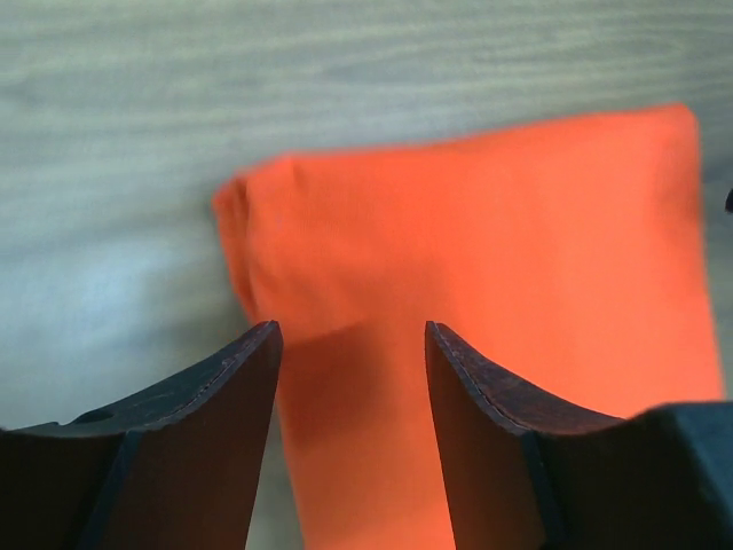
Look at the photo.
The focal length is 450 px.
farther from viewpoint the spot at pixel (x=182, y=449) vs the spot at pixel (x=451, y=289)	The spot at pixel (x=451, y=289).
the spot at pixel (x=435, y=243) depth from viewpoint	18.2 cm.
the spot at pixel (x=628, y=283) camera distance	21.7 cm.
nearer item, the spot at pixel (x=263, y=385) vs the spot at pixel (x=410, y=446)	The spot at pixel (x=263, y=385).
depth reading for the spot at pixel (x=266, y=479)	18.6 cm.
